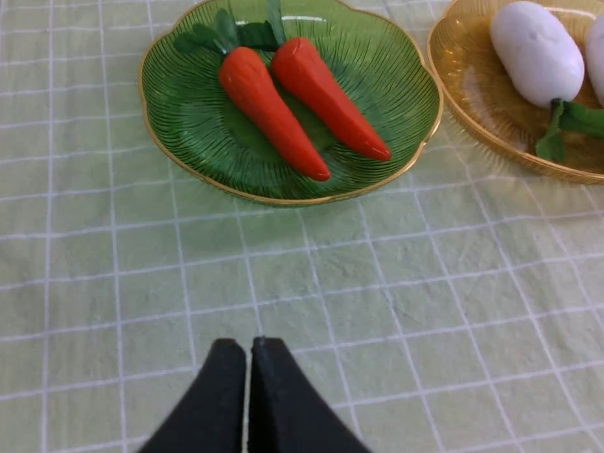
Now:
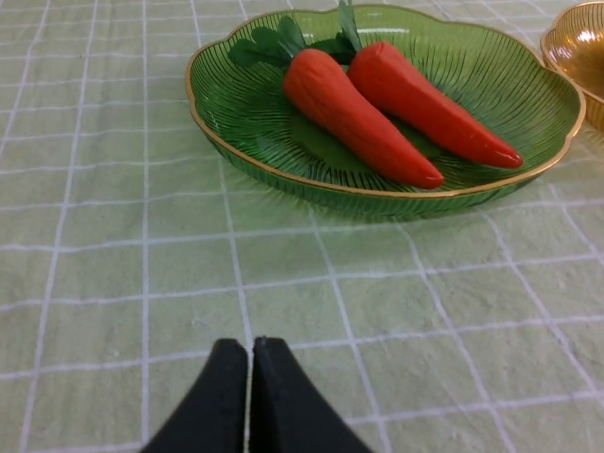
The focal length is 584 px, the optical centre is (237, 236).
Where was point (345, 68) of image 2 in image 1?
[269, 61]
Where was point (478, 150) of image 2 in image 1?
[361, 145]
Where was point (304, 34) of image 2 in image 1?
[238, 22]
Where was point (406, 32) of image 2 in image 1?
[323, 20]
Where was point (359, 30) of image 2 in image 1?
[283, 18]
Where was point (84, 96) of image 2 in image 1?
[52, 79]
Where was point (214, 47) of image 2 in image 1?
[161, 41]
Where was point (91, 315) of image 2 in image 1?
[79, 289]
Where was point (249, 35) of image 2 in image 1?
[190, 30]
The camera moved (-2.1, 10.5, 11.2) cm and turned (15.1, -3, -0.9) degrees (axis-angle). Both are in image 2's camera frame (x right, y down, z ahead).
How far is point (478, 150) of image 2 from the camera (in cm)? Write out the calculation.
Match in image 1: (361, 145)
Lens distortion: small
Without the rotation = (361, 145) rotated by (-15.1, 3, 0.9) degrees = (393, 302)
Parallax in y = 302 - 150 = 152 px
Pixels from centre = 302 - 236 = 66 px
Depth = (focal length * move down - pixels from centre * move ahead) / parallax = (584 * 10.5 - 66 * 11.2) / 152 = (6132 - 739.2) / 152 = 5392.8 / 152 = 35.5 cm
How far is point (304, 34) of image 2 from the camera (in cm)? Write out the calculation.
Match in image 1: (238, 22)
Lens distortion: small
Without the rotation = (238, 22) rotated by (-15.1, 3, 0.9) degrees = (270, 185)
Parallax in y = 185 - 34 = 151 px
Pixels from centre = 185 - 236 = -51 px
Depth = (focal length * move down - pixels from centre * move ahead) / parallax = (584 * 10.5 - (-51) * 11.2) / 151 = (6132 - (-571.2)) / 151 = 6703.2 / 151 = 44.4 cm
